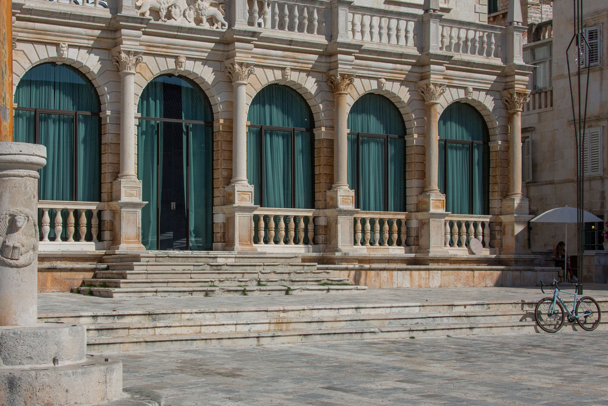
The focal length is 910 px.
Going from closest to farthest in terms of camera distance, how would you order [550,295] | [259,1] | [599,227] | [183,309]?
[183,309] → [550,295] → [259,1] → [599,227]

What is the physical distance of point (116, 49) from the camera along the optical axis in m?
20.2

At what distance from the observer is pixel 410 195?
24.9m

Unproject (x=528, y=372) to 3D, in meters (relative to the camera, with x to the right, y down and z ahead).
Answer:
(2.86, 2.17, 11.86)

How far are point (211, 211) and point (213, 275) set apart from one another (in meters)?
2.93

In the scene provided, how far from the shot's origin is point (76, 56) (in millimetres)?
20020

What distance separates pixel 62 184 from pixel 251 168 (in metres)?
4.78

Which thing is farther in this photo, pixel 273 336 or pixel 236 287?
pixel 236 287

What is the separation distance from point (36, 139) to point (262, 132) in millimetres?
5738

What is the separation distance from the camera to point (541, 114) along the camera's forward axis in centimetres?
3756

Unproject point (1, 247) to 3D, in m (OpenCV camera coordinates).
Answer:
(-2.74, 0.41, 8.13)

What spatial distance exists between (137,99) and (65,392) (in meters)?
13.7

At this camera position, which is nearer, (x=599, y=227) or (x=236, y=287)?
(x=236, y=287)

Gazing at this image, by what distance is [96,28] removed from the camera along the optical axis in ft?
66.2

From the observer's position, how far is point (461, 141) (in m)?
26.0

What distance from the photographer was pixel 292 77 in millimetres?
22880

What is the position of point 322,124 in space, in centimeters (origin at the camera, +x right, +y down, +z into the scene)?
(47, -200, 2327)

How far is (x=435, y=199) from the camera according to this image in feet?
80.5

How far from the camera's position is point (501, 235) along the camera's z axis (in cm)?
2611

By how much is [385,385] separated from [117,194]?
36.3ft

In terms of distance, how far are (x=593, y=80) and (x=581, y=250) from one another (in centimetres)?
1414

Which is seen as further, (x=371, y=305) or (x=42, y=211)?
(x=42, y=211)

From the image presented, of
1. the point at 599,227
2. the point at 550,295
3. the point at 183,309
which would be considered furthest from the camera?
the point at 599,227
